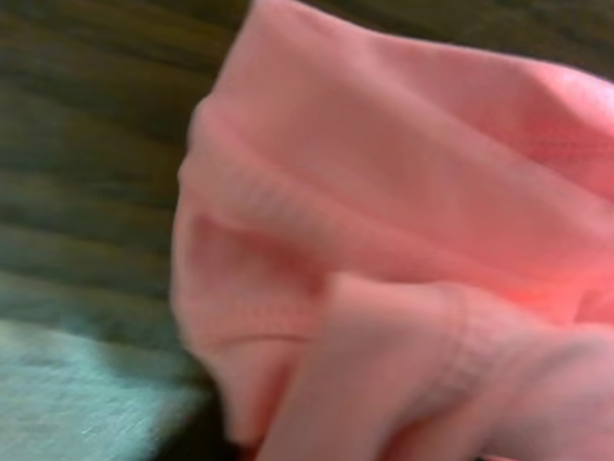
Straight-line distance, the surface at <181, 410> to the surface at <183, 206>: 2 inches.
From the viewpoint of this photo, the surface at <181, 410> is 4 inches away.
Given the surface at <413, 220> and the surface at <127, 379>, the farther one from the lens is the surface at <127, 379>.
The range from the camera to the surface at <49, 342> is 3 inches.
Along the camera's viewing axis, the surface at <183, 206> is 3 inches out.
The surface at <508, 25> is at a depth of 3 inches.
